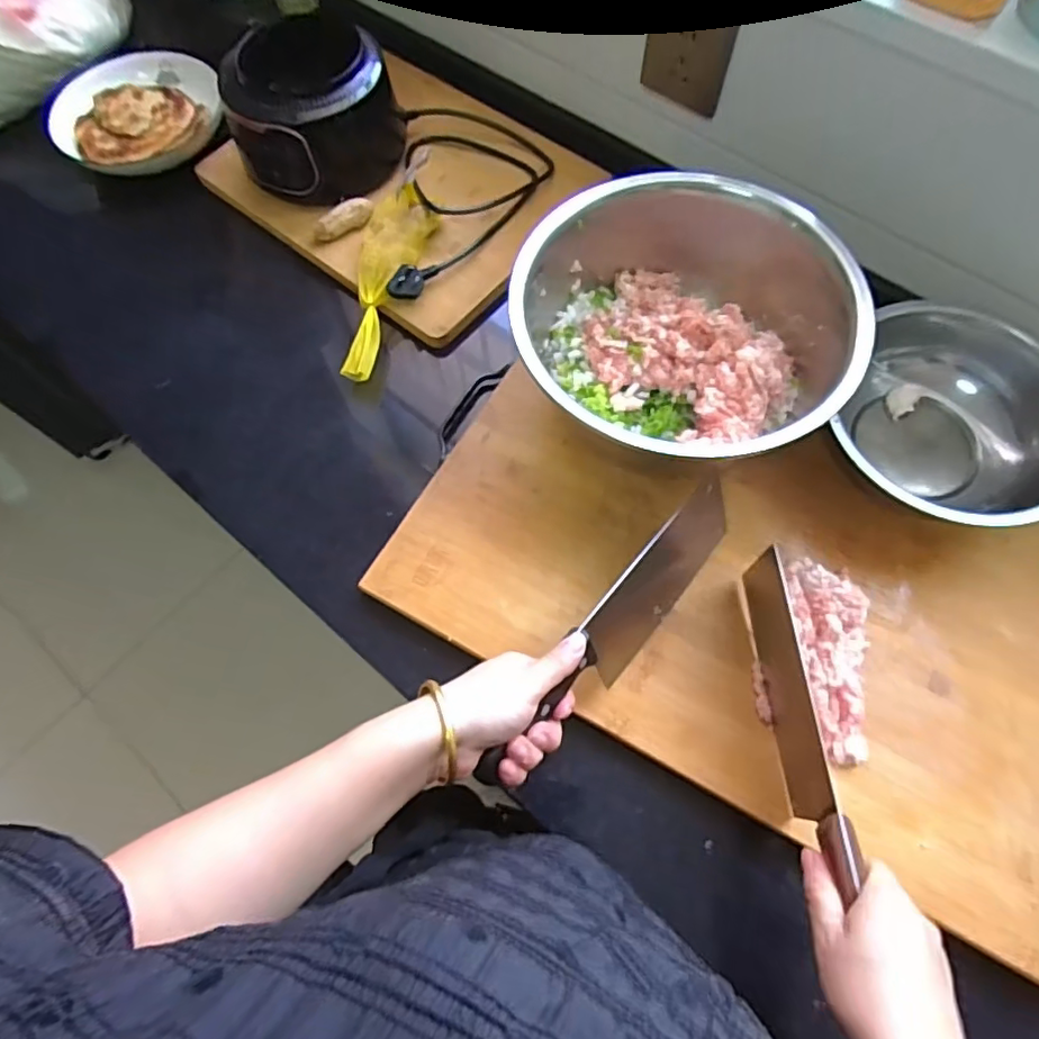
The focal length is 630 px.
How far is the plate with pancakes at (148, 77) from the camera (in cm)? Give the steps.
Opposite edges: (47, 113), (222, 113)
Physical span ≈ 21.1 cm
Span in the image = 222 - 47 = 175 px
Depth = focal length * physical span / span in the image = 630 * 21.1 / 175 = 76.0 cm
